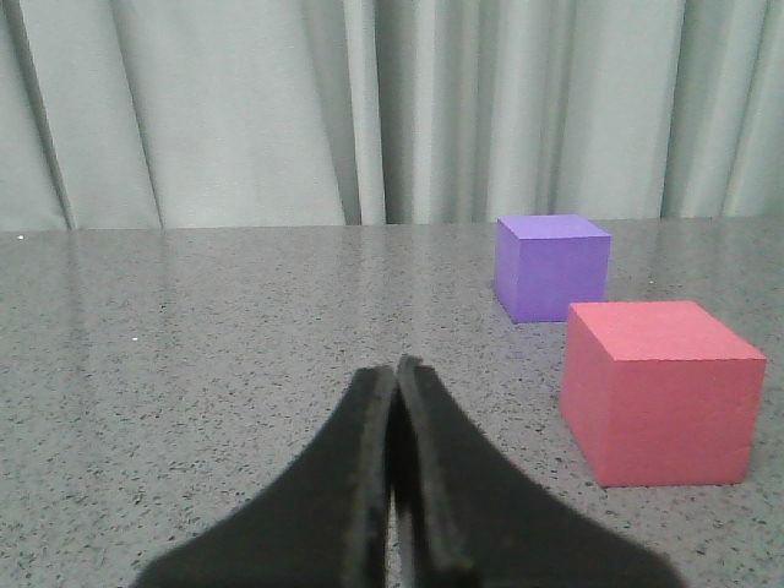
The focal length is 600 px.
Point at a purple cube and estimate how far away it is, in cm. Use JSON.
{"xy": [551, 257], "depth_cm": 39.3}
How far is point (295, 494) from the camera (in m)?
0.072
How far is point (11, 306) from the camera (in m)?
0.448
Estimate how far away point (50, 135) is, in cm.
62.1
